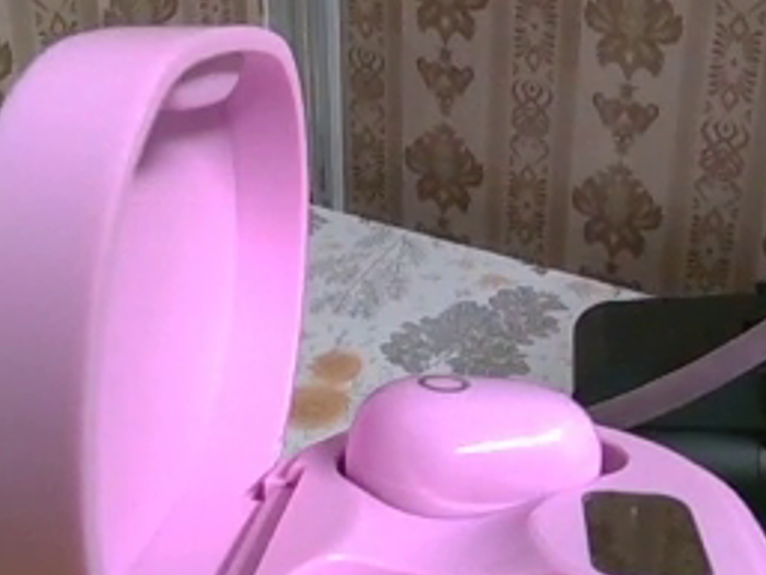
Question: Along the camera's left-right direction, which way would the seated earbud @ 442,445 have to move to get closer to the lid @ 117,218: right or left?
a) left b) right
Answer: a) left

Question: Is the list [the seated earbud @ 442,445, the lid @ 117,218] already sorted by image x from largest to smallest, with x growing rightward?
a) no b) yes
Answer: b) yes

